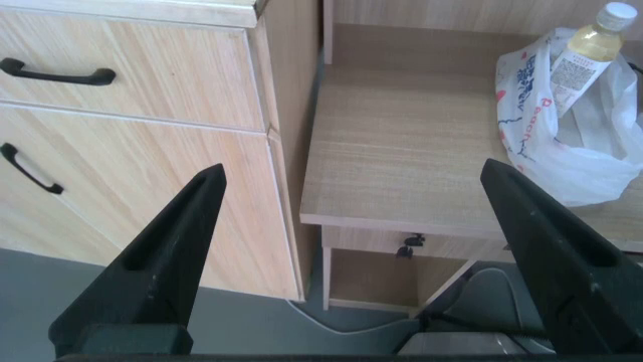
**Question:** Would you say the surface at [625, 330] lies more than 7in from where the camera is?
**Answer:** No

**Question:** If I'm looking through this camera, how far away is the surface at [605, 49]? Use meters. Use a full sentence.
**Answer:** Seen from the camera, the surface at [605, 49] lies at a depth of 0.454m.

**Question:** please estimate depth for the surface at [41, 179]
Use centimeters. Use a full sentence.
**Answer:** In camera coordinates, the surface at [41, 179] has a depth of 58.8cm.

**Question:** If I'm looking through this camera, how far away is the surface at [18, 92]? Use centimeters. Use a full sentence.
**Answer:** Relative to the camera, the surface at [18, 92] sits at a depth of 40.5cm.

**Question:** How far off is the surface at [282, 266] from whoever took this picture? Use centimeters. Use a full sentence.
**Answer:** Seen from the camera, the surface at [282, 266] lies at a depth of 78.4cm.

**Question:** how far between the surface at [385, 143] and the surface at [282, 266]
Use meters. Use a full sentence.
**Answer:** The surface at [282, 266] lies at a distance from the surface at [385, 143] of about 0.404m.

